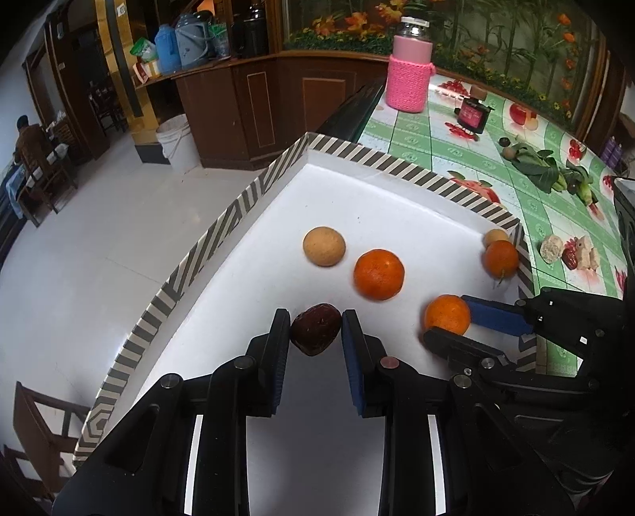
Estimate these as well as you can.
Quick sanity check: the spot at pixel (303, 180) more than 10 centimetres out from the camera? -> yes
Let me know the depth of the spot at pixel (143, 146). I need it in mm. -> The spot at pixel (143, 146) sits about 1526 millimetres away.
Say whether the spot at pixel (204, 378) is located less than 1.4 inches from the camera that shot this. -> no
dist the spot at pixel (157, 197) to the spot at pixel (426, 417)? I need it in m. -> It's about 1.817 metres.
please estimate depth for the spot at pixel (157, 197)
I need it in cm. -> 140.1 centimetres or so.
